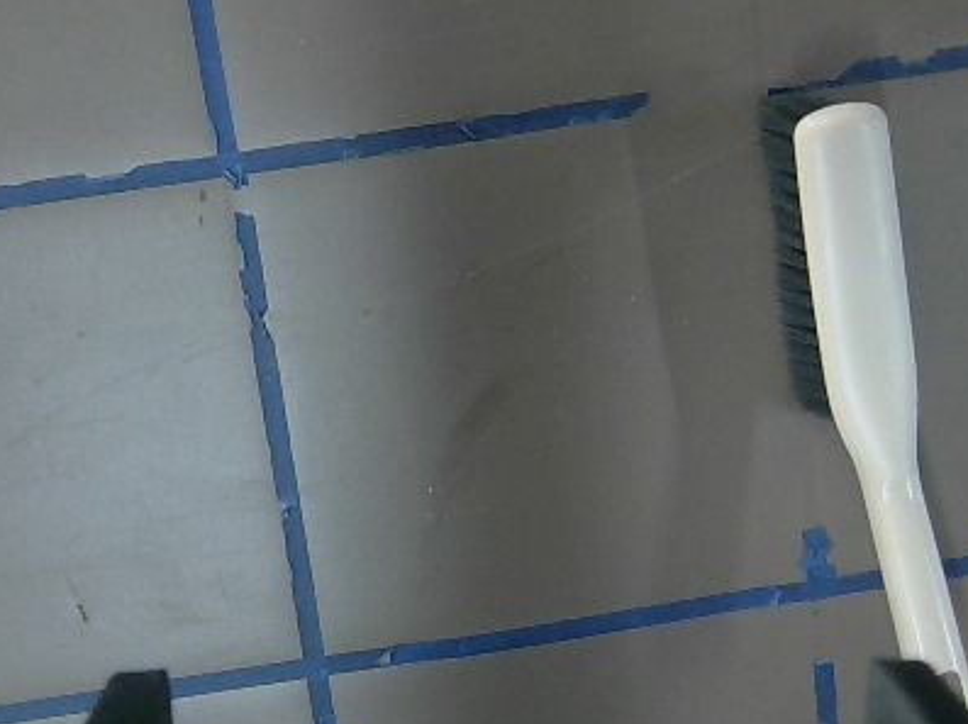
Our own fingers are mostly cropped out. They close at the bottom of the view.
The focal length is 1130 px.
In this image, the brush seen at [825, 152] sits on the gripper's right.
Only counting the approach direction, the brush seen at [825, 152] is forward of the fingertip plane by 12 inches.
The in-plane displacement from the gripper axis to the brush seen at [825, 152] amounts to 6 inches right and 3 inches up.
